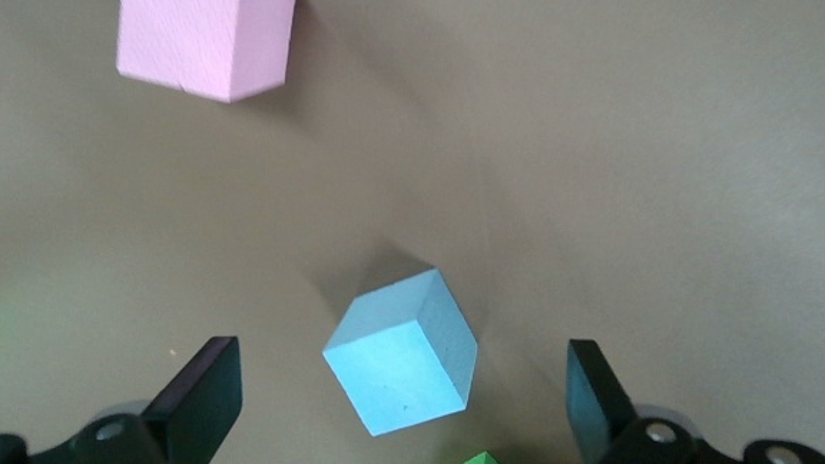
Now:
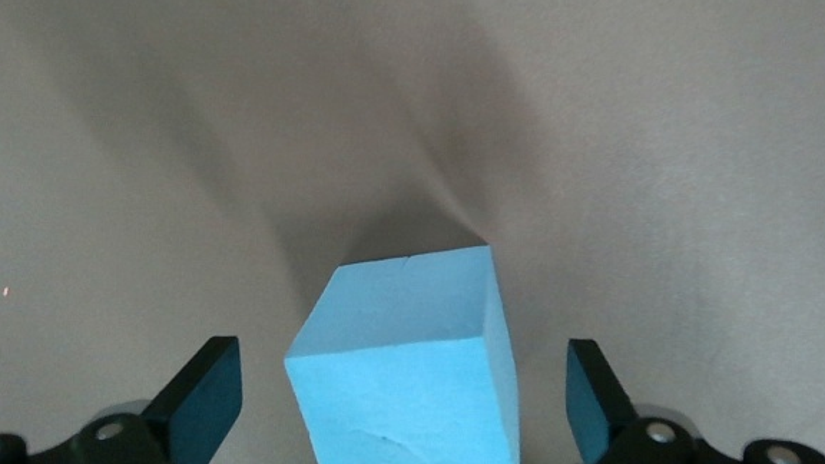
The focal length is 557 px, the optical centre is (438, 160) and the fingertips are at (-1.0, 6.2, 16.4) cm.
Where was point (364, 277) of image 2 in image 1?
[367, 300]
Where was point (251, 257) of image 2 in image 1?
[303, 302]
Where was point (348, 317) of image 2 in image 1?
[355, 324]
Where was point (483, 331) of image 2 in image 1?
[419, 317]
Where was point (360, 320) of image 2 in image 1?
[361, 324]
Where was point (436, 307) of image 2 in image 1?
[399, 309]
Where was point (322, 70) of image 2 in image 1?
[317, 189]
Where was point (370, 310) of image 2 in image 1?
[366, 317]
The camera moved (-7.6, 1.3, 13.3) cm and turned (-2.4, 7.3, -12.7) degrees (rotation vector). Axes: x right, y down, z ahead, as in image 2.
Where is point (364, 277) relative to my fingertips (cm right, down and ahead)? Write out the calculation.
Same point in image 1: (367, 300)
Lens distortion: small
With the camera's turn undone = (367, 300) rotated by (2.4, -7.3, 12.7) degrees = (267, 252)
Disparity in x = 267 − 364 = -97 px
Pixels from centre = 267 − 438 = -171 px
Depth = (focal length × move right − pixels from centre × move ahead) ÷ disparity = (557 × (-7.6) − (-171) × 13.3) ÷ (-97) = (-4233.2 − (-2274.3)) ÷ (-97) = -1958.9 ÷ (-97) = 20.2 cm
Right of the camera = (x − centre x) × depth ÷ focal length = (364 − 438) × 20.2 ÷ 557 = -2.7 cm
Down from the camera = (y − centre y) × depth ÷ focal length = (277 − 160) × 20.2 ÷ 557 = 4.2 cm
From the fingertips = (right, down, depth) − fingertips = (-2.7, 4.2, 20.2) − (-1.0, 6.2, 16.4) = (-1.7, -2.0, 3.8) cm
Would the fingertips close on that exact spot? no
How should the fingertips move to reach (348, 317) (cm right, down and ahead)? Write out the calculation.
Same point in image 1: (355, 324)
Lens distortion: small
With the camera's turn undone = (355, 324) rotated by (2.4, -7.3, 12.7) degrees = (250, 273)
Disparity in x = 250 − 348 = -98 px
Pixels from centre = 250 − 438 = -188 px
Depth = (focal length × move right − pixels from centre × move ahead) ÷ disparity = (557 × (-7.6) − (-188) × 13.3) ÷ (-98) = (-4233.2 − (-2500.4)) ÷ (-98) = -1732.8 ÷ (-98) = 17.7 cm
Right of the camera = (x − centre x) × depth ÷ focal length = (348 − 438) × 17.7 ÷ 557 = -2.9 cm
Down from the camera = (y − centre y) × depth ÷ focal length = (317 − 160) × 17.7 ÷ 557 = 5.0 cm
From the fingertips = (right, down, depth) − fingertips = (-2.9, 5.0, 17.7) − (-1.0, 6.2, 16.4) = (-1.9, -1.2, 1.3) cm
Would the fingertips close on that exact spot? maybe
